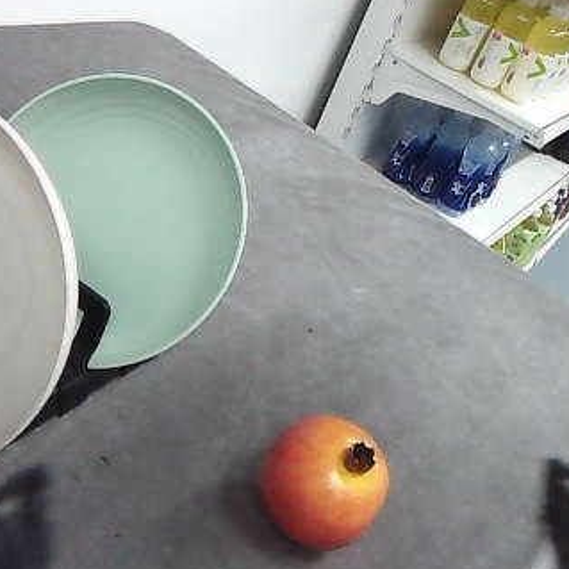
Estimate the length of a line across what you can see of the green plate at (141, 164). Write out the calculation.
Real size ≈ 18.7 cm
Edges: (104, 76), (187, 334)
Size in the image = √((187 − 104)² + (334 − 76)²) = 271 px
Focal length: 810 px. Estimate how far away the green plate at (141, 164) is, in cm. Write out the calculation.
Distance from the camera = focal length × real size / size in the image = 810 × 18.7 / 271 = 55.9 cm
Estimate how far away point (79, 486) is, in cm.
48.5
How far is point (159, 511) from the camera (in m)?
0.493
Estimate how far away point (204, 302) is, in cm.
52.6
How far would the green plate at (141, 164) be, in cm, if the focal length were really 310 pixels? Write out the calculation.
Distance from the camera = focal length × real size / size in the image = 310 × 18.7 / 271 = 21.4 cm
